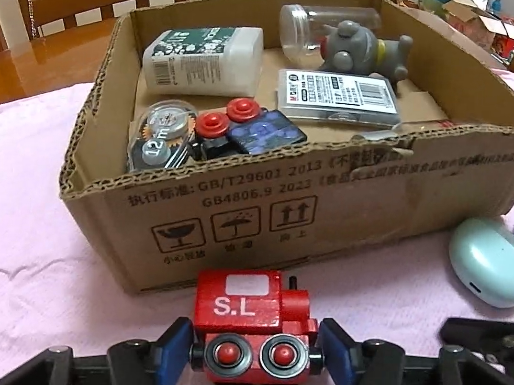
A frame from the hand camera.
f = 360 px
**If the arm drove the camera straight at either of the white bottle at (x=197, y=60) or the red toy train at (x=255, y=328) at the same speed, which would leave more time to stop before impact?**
the white bottle

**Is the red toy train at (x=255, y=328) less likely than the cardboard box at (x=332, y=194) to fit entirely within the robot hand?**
no

